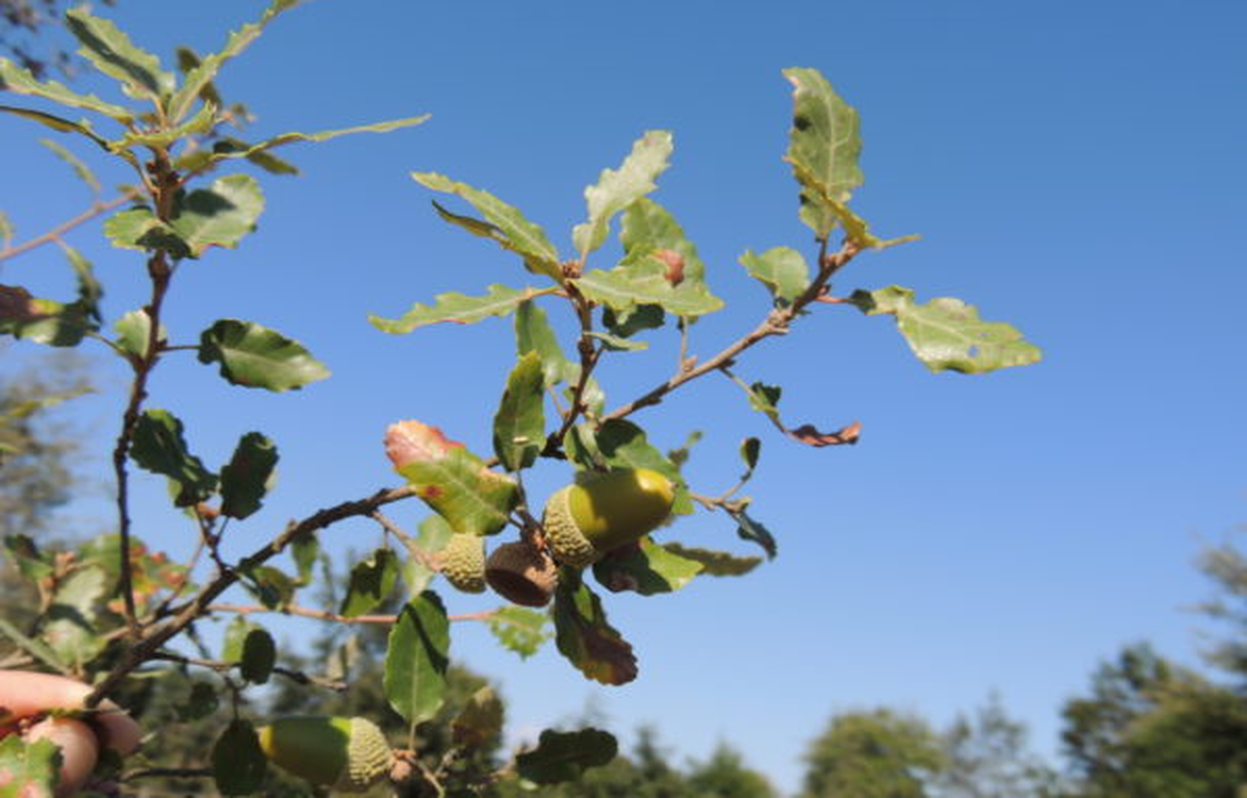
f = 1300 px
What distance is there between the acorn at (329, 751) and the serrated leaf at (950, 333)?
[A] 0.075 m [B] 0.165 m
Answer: B
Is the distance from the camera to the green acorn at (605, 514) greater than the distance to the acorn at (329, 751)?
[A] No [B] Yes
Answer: A
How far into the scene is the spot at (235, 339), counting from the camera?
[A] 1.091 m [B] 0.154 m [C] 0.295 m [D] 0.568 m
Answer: C
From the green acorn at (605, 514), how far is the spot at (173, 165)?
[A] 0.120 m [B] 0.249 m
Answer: A
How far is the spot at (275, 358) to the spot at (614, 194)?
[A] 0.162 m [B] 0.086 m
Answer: B
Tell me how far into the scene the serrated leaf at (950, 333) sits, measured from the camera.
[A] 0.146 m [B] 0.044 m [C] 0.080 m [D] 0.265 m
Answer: D
